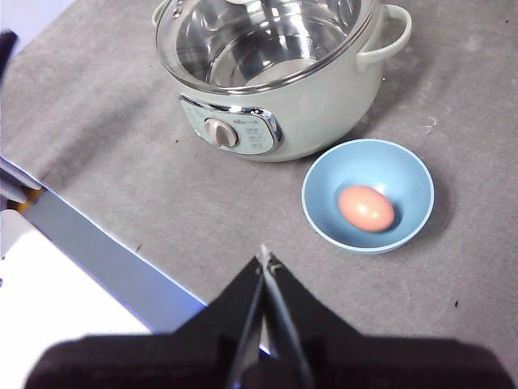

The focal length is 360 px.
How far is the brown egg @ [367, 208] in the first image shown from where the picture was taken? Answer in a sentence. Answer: It's 357 millimeters away.
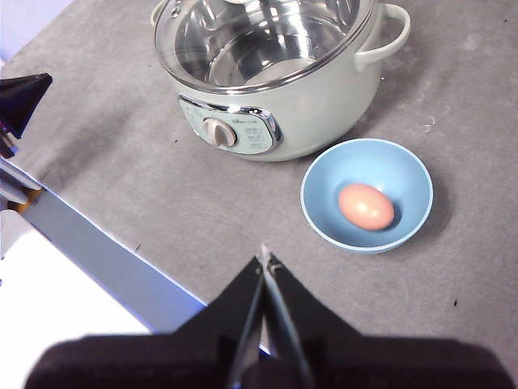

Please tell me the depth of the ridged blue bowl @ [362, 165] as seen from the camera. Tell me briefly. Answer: Depth: 390 millimeters.
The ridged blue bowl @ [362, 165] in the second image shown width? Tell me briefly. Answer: Close to 119 millimeters.
